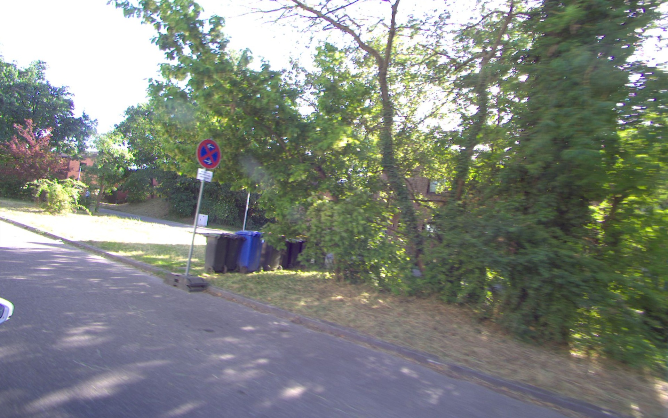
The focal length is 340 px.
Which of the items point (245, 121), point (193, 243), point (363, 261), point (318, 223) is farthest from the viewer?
point (193, 243)

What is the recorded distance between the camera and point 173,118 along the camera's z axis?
932cm

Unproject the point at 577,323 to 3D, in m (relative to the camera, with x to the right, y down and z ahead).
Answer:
(3.69, 1.54, 5.23)

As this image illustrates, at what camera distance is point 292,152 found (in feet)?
27.6

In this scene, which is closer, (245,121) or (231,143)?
(245,121)

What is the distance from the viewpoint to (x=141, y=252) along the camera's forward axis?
387 inches

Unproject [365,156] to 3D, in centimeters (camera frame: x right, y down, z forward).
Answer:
(66, -129, 749)

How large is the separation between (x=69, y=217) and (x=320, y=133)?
55.9ft

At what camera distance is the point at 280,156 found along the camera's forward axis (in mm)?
8311

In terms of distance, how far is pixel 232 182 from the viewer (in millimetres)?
10014

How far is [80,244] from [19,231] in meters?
3.17

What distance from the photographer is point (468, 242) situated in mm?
5720

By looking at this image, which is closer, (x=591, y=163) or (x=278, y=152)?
(x=591, y=163)

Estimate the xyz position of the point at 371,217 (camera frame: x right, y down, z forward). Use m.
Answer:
(0.86, -0.02, 8.25)

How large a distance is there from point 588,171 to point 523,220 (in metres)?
1.14

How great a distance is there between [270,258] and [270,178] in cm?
243

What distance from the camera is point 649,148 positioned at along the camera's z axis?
385 cm

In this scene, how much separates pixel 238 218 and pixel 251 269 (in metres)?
24.1

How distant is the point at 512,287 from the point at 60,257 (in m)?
9.46

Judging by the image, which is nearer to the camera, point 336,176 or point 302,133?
point 302,133

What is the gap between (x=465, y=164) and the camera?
7314 mm

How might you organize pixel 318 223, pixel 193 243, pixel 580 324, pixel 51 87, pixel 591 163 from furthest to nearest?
1. pixel 51 87
2. pixel 193 243
3. pixel 318 223
4. pixel 580 324
5. pixel 591 163

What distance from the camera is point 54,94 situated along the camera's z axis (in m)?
30.0
